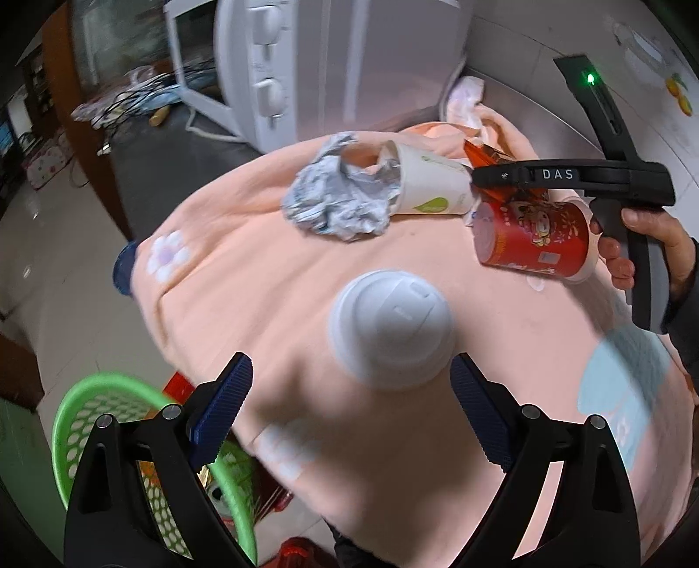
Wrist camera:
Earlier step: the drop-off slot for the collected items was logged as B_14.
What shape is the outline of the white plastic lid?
The lid has a round outline.
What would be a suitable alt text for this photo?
A gripper's two dark jaws reach over a cloth-covered table holding disposable items, while a hand holds a black device at the right.
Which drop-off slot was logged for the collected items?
The logged drop-off slot was B_14.
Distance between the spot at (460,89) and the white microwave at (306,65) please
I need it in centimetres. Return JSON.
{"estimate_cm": 28.7}
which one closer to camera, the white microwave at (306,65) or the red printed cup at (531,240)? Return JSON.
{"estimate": "white microwave"}
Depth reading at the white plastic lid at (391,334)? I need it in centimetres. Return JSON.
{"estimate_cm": 17.2}
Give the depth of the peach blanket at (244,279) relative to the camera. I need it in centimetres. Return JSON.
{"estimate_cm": 19.6}
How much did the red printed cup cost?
The photo can't show what the red printed cup cost, so I can't tell.
